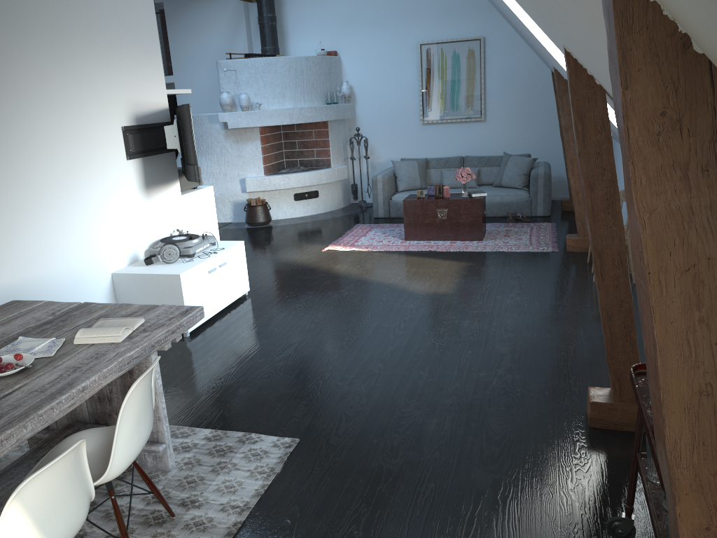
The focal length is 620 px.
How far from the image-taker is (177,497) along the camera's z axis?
281cm

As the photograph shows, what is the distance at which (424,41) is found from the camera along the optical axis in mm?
9228

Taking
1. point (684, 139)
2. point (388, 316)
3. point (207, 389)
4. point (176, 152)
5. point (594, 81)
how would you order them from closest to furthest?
point (684, 139) → point (594, 81) → point (207, 389) → point (388, 316) → point (176, 152)

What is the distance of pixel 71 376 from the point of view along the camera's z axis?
227 centimetres

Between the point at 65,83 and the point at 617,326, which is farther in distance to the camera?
the point at 65,83

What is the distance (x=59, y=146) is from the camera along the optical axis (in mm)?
4273

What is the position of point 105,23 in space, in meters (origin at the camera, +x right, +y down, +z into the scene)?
(-1.91, -1.86, 4.70)

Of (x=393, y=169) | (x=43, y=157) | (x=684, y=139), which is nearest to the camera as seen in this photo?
(x=684, y=139)

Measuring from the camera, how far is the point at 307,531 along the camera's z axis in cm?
254

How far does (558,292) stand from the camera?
523 centimetres

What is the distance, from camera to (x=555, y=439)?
3.08 metres

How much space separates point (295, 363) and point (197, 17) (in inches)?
304

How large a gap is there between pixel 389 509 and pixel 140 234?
3.43m

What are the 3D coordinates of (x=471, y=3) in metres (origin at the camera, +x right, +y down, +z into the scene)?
(1.63, -3.83, 8.94)

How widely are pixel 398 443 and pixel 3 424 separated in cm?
182

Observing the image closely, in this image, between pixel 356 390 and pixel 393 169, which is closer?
pixel 356 390

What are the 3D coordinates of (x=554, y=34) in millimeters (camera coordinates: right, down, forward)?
(887, -1061, 2813)

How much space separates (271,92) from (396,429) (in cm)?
671

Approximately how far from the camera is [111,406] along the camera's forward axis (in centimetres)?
299

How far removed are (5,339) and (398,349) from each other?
2.42 metres

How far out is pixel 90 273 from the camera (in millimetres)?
4584

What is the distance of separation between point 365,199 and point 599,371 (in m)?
6.80
